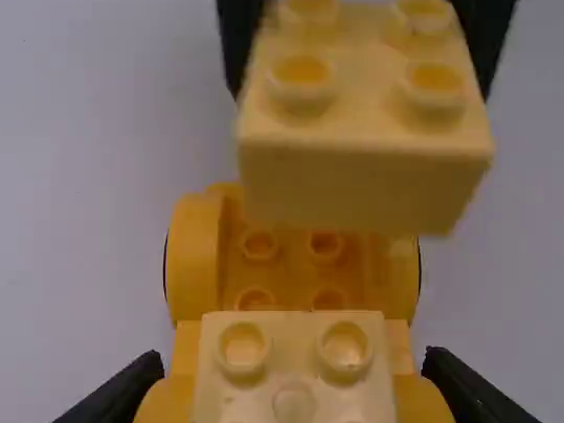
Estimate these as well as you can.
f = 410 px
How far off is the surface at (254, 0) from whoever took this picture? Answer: 6.6 centimeters
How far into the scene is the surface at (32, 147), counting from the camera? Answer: 15.4 centimeters
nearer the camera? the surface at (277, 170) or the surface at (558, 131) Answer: the surface at (277, 170)
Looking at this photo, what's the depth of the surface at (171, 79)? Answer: 18.2 centimeters
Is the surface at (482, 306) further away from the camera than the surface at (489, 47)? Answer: yes
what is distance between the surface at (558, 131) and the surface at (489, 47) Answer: 13.1 centimeters
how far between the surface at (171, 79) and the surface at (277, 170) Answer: 13.9 centimeters
